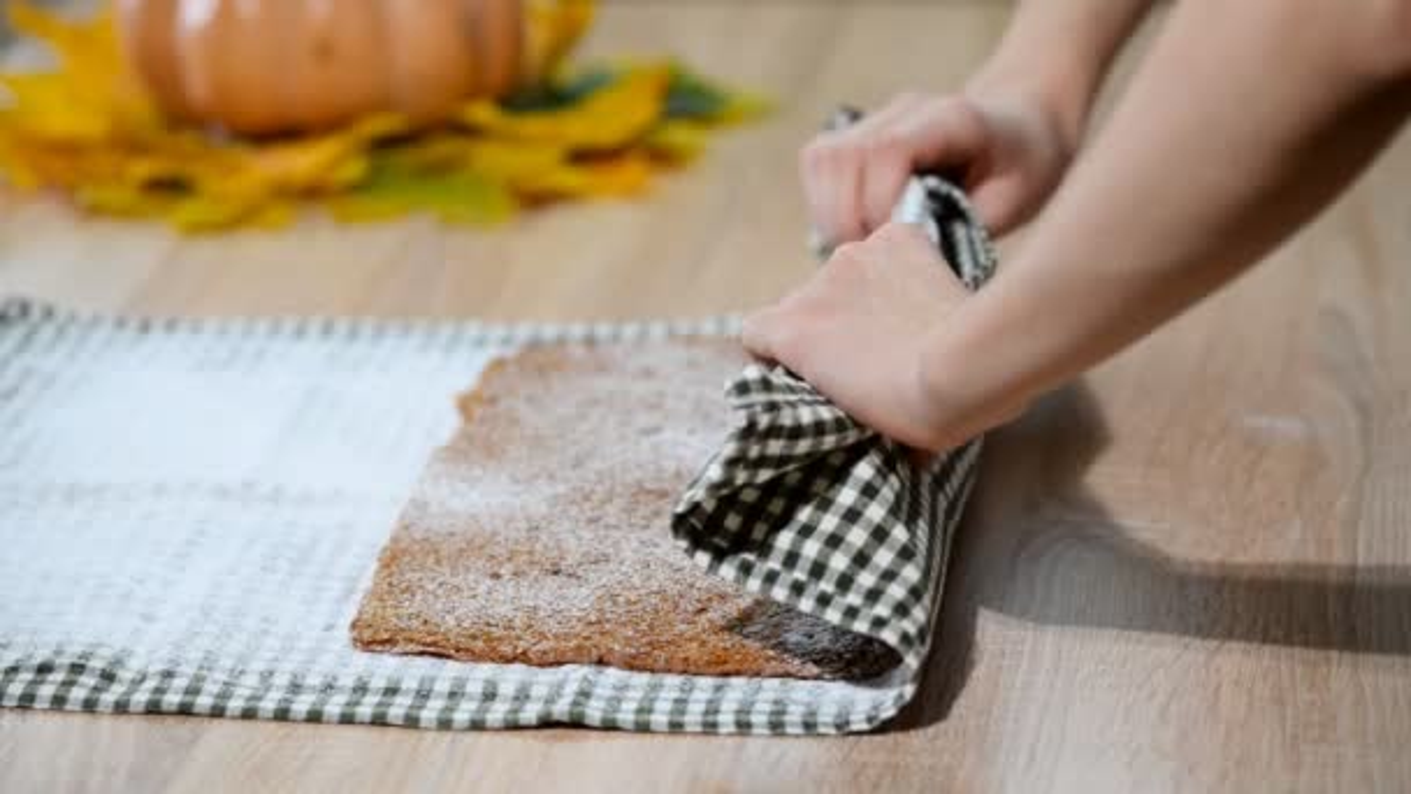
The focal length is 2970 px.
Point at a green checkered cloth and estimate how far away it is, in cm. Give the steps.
Location: (838, 488)
Edges: (801, 609), (936, 177)
Size in pixels = √((936 - 801)² + (609 - 177)²) = 453 px
True size ≈ 19.5 cm
Distance from the camera = focal length · true size / size in pixels = 2970 · 19.5 / 453 = 127.8 cm
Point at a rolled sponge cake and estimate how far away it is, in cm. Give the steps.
Location: (585, 528)
Edges: (414, 491), (892, 653)
Size in pixels = √((892 - 414)² + (653 - 491)²) = 505 px
True size ≈ 23.6 cm
Distance from the camera = focal length · true size / size in pixels = 2970 · 23.6 / 505 = 138.8 cm
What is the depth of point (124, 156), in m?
1.933
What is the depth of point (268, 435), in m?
1.531
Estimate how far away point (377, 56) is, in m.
1.908
